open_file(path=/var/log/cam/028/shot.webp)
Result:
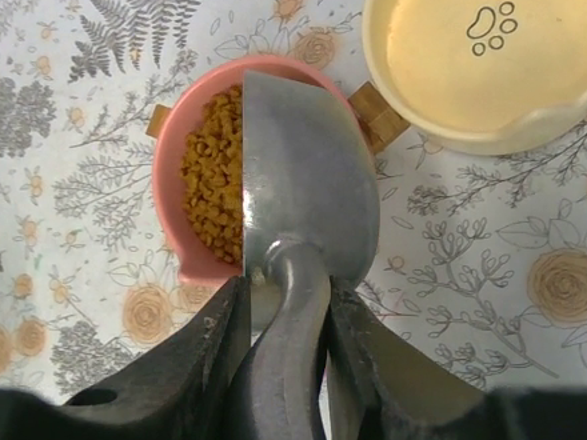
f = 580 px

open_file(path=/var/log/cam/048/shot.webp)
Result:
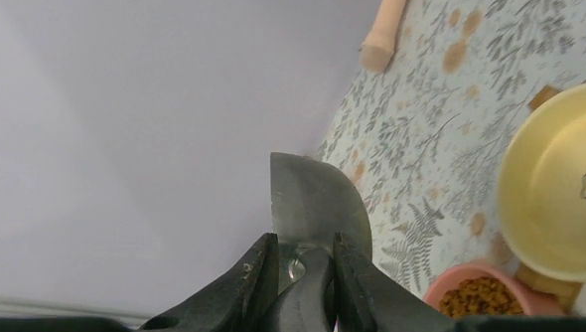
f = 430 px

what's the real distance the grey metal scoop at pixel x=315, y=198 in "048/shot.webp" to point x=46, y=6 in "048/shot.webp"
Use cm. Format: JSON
{"value_cm": 66.6}
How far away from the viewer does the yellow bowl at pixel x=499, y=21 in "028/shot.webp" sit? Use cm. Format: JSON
{"value_cm": 29.9}
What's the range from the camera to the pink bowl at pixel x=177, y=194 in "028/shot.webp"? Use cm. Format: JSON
{"value_cm": 34.3}
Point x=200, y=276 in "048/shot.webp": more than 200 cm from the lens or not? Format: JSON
{"value": false}
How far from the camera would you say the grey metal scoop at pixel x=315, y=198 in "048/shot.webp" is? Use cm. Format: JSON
{"value_cm": 16.7}
